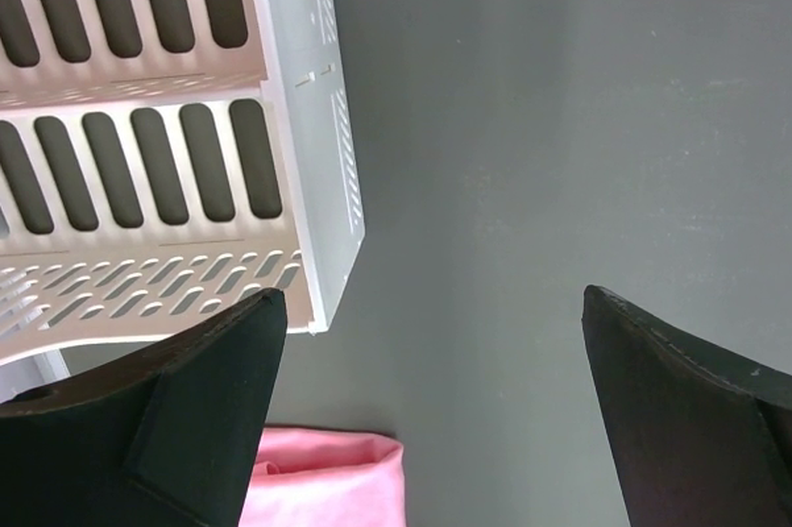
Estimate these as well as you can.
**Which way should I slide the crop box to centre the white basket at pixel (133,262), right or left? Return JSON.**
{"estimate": "left"}

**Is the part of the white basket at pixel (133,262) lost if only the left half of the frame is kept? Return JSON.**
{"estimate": "no"}

